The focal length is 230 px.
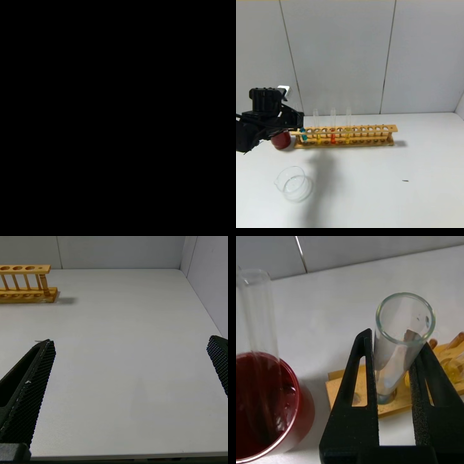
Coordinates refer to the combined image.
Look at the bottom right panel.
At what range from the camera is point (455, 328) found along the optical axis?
28.5cm

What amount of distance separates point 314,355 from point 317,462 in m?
0.119

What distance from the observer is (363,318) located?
299mm

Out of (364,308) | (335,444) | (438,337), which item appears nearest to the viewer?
(335,444)

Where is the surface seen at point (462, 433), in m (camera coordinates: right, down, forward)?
(0.035, 0.026, 0.068)

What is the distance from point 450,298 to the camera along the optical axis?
303mm

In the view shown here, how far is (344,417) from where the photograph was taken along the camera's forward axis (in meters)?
0.080

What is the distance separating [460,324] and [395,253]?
14.2 cm

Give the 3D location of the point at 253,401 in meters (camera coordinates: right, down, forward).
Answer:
(-0.090, 0.049, 0.223)

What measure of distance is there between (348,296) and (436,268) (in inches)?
5.43

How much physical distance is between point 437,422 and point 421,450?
1.6 cm

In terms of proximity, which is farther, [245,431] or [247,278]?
[247,278]

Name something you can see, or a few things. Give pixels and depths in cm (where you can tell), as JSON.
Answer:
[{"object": "clear tube", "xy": [394, 367]}, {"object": "red cup", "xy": [243, 405], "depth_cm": 22.1}]

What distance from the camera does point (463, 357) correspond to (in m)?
0.180

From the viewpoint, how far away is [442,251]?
334 mm

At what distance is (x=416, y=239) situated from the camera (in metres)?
0.310

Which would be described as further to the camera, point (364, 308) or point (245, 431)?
point (364, 308)

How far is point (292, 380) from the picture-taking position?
19.1 centimetres
